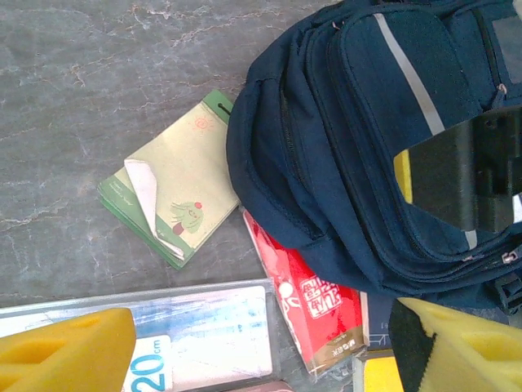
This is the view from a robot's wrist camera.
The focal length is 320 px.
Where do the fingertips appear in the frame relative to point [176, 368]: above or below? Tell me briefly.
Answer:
In the frame, the fingertips are above point [176, 368].
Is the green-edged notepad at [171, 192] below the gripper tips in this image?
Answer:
No.
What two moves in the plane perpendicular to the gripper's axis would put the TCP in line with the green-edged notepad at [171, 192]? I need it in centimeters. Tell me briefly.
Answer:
Move 7.5 centimeters to the left and 4.1 centimeters down.
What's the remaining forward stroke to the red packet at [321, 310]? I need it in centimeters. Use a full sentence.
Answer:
The fingertips would draw even with the red packet at [321, 310] after a forward move of 15.4 centimeters.
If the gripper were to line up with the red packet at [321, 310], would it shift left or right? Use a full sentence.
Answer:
To reach the red packet at [321, 310], the hand has to go right.
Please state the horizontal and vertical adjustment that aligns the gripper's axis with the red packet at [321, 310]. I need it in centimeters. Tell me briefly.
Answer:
Shift 5.7 centimeters to the right and 15.4 centimeters down.
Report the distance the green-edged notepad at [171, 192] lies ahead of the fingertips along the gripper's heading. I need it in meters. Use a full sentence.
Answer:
Counting only the direction the gripper points, the green-edged notepad at [171, 192] is ahead of the jaw tips by 0.171 meters.
